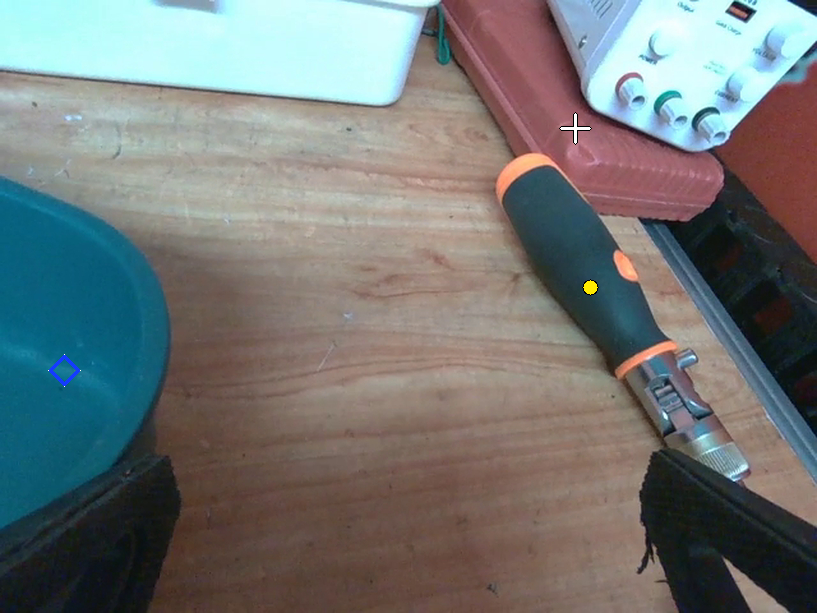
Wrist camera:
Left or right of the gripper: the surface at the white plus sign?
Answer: right
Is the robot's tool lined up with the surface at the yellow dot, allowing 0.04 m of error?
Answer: no
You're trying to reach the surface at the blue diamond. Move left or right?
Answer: left
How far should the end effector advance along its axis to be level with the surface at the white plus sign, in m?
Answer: 0.212 m
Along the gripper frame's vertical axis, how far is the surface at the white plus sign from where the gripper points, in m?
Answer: up by 0.037 m
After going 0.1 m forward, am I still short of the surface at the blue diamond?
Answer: no
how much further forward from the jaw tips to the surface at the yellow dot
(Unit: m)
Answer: 0.128 m
